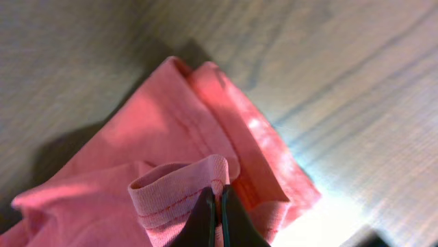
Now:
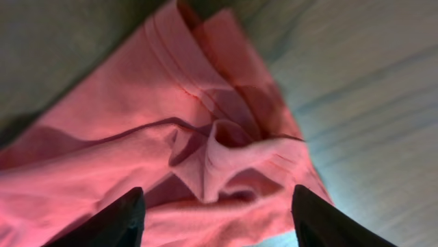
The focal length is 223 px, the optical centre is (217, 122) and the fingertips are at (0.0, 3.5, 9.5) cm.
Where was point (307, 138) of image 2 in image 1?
[288, 143]
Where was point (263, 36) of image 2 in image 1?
[239, 73]
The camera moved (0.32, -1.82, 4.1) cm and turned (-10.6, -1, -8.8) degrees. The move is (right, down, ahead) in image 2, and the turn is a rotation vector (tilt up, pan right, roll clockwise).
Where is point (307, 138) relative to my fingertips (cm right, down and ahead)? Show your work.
In image 1: (288, 143)
Lens distortion: small
Without the rotation = (288, 143) rotated by (10.6, 1, 8.8) degrees = (291, 113)
Shift in y = 113 - 138 = -25 px
Pixels from centre = 113 - 122 = -9 px
Depth = (focal length * move down - pixels from centre * move ahead) / shift = (223 * (-1.82) - (-9) * 4.1) / (-25) = (-405.86 - (-36.9)) / (-25) = -368.96 / (-25) = 14.8 cm
Right of the camera = (x - centre x) * depth / focal length = (307 - 217) * 14.8 / 223 = 6.0 cm
Down from the camera = (y - centre y) * depth / focal length = (138 - 122) * 14.8 / 223 = 1.1 cm
From the fingertips = (right, down, depth) - fingertips = (6.0, 1.1, 14.8) - (0.0, 3.5, 9.5) = (6.0, -2.4, 5.3) cm
Between the fingers? no
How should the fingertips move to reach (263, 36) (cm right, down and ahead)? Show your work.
In image 1: (239, 73)
Lens distortion: small
Without the rotation = (239, 73) rotated by (10.6, 1, 8.8) degrees = (255, 32)
Shift in x = 255 - 263 = -8 px, too small to triangulate
Depth ≈ 11.7 cm
Right of the camera = (x - centre x) * depth / focal length = (263 - 217) * 11.7 / 223 = 2.4 cm
Down from the camera = (y - centre y) * depth / focal length = (36 - 122) * 11.7 / 223 = -4.5 cm
From the fingertips = (right, down, depth) - fingertips = (2.4, -4.5, 11.7) - (0.0, 3.5, 9.5) = (2.4, -8.0, 2.2) cm
Between the fingers? no
